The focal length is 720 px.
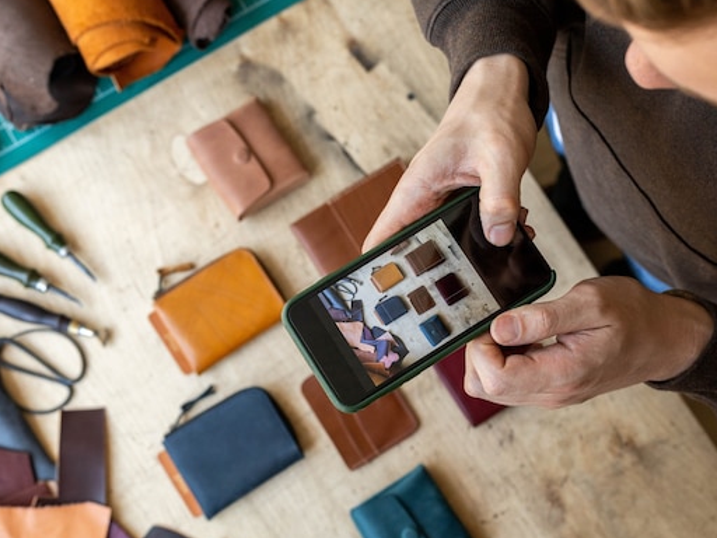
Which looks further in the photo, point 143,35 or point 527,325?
point 143,35

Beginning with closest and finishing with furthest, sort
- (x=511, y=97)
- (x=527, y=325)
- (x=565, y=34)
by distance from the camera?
(x=527, y=325) → (x=511, y=97) → (x=565, y=34)

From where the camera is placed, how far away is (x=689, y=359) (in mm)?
637

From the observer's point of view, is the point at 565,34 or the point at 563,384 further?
the point at 565,34

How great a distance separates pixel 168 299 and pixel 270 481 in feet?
0.78

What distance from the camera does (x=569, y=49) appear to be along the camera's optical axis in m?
0.80

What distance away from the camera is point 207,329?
828mm

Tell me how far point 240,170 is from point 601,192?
42 centimetres

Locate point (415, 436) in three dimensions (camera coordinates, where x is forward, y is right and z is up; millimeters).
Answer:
(818, 64, -189)

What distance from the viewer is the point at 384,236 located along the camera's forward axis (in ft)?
2.20

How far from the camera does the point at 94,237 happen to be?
88 cm

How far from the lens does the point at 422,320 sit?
631mm

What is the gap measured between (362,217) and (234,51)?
276mm

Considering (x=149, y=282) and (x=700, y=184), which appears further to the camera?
(x=149, y=282)

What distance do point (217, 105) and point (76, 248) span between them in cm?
25

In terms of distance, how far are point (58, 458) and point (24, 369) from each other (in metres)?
0.11

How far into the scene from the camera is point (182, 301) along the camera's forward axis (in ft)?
2.74

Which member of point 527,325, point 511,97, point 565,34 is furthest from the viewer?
point 565,34

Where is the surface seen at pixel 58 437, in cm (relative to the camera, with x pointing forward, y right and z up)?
(84, -35, -20)

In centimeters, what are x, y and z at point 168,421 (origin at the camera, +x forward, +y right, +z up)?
(83, -22, -18)

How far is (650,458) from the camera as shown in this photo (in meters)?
0.79

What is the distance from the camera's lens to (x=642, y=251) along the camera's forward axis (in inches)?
34.0

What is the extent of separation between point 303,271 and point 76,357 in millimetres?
289
